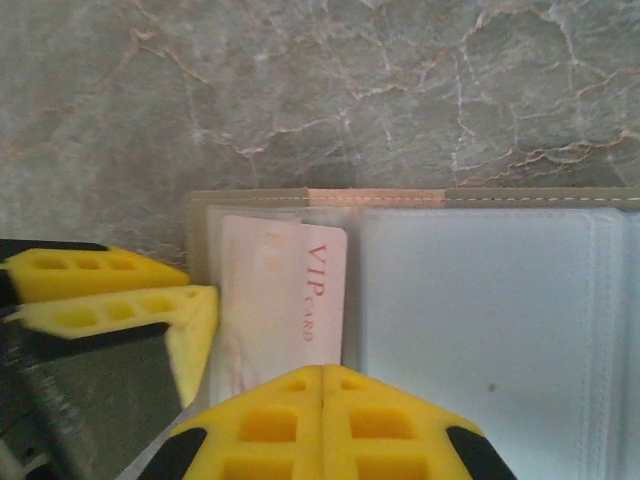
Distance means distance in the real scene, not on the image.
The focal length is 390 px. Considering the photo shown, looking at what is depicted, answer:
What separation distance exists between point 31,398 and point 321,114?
0.353ft

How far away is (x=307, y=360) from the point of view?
12.7 centimetres

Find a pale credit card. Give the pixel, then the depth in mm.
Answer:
[284, 289], 130 mm

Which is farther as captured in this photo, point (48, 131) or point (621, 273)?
point (48, 131)

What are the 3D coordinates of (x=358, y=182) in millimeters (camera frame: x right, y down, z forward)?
(11, -17, 120)

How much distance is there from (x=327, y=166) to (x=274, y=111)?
0.028m

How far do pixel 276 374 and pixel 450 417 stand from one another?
0.079 metres

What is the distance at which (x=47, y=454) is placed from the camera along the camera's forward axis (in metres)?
0.103

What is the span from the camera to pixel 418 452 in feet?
0.190

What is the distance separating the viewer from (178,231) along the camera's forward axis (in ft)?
0.530

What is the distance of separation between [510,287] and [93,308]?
115mm

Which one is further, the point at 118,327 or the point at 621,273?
the point at 118,327

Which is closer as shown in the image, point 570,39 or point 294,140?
point 570,39

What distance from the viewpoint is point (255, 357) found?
139 mm

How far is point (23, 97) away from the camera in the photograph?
0.681 ft

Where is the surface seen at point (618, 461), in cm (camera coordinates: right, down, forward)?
(7.0, 5.3, 9.2)

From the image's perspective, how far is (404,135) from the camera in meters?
0.112

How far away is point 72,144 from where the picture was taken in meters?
0.191
